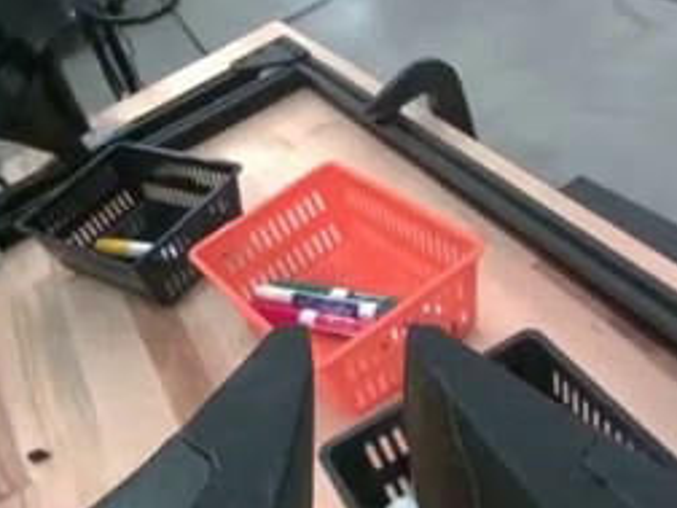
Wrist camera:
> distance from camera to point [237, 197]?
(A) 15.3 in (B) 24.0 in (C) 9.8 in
B
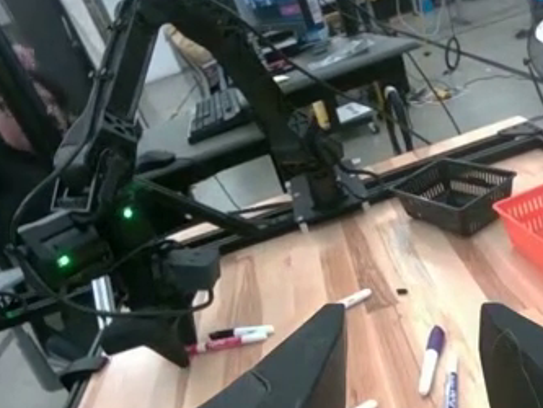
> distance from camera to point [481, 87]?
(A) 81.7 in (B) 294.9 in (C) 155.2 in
C
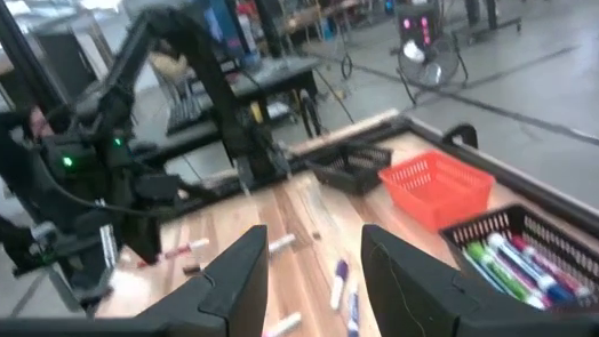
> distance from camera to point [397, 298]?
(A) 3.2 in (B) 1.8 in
A
